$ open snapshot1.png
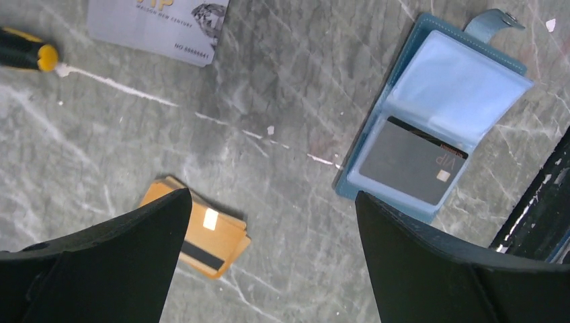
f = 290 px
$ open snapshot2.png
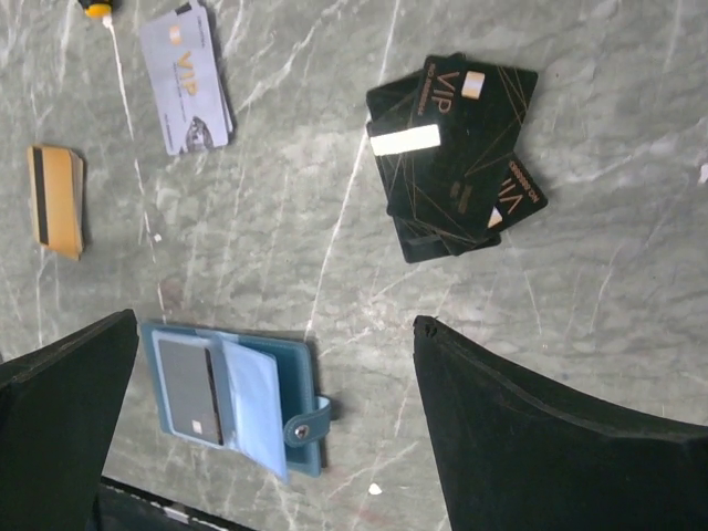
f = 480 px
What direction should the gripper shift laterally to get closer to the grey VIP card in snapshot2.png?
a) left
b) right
a
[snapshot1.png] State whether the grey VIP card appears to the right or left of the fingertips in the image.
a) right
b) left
a
